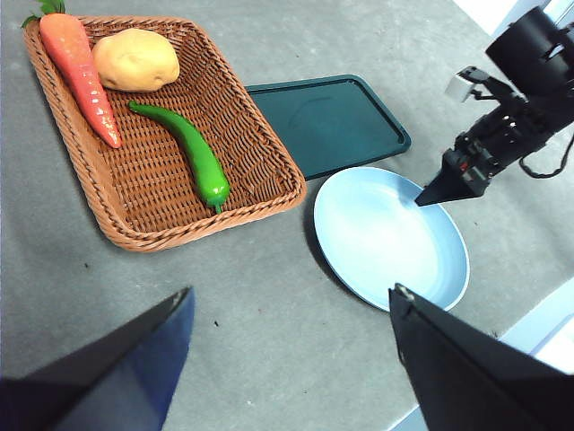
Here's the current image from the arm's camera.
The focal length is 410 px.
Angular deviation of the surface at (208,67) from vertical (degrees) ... 22°
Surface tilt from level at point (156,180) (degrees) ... 2°
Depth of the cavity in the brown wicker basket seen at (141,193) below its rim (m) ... 0.053 m
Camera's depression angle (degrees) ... 50°
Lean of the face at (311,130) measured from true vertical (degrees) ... 89°
